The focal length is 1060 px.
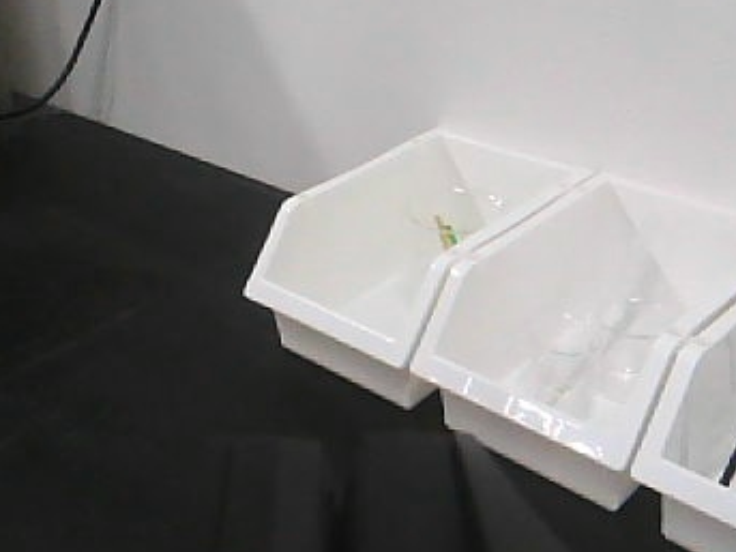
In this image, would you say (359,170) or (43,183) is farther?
(43,183)

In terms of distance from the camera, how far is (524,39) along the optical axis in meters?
0.807

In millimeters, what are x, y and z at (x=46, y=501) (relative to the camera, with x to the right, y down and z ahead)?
(-203, 142, 671)

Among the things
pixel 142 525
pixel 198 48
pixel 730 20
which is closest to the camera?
pixel 142 525

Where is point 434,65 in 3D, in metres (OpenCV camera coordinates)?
(0.055, -0.175, 0.875)

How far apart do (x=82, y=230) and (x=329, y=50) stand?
0.292 metres

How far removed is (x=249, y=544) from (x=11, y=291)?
866mm

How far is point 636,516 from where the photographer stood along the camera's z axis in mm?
644

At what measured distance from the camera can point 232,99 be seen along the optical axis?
106.6 cm

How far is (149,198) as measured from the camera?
1.058m

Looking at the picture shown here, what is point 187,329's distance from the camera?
2.764 ft

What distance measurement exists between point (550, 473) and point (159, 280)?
39.9 cm

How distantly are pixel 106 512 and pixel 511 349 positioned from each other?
11.50 inches

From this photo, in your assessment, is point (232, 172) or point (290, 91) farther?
point (232, 172)

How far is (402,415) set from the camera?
73.5 cm

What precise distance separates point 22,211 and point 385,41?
41.0 centimetres

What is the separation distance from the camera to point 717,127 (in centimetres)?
73.3

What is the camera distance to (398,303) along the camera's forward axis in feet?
2.787

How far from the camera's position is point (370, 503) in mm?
99

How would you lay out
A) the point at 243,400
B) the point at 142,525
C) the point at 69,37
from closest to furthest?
the point at 142,525 < the point at 243,400 < the point at 69,37

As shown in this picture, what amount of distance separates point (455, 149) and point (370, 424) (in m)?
0.268

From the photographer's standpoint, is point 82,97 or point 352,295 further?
point 82,97

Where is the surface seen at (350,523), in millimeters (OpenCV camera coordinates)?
(-2, 22, 96)
